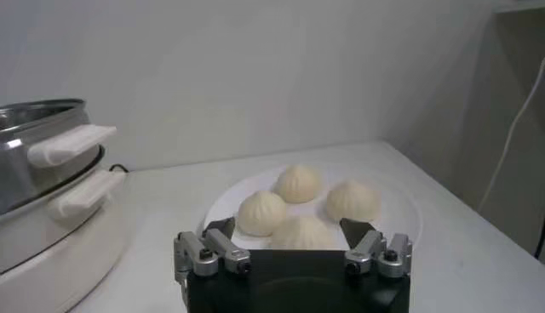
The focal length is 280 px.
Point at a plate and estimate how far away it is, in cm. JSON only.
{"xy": [400, 219], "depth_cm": 41.3}
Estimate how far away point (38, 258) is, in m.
0.285
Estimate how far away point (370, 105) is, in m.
0.713
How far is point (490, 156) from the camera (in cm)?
81.4
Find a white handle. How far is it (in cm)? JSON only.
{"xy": [54, 151], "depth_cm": 26.9}
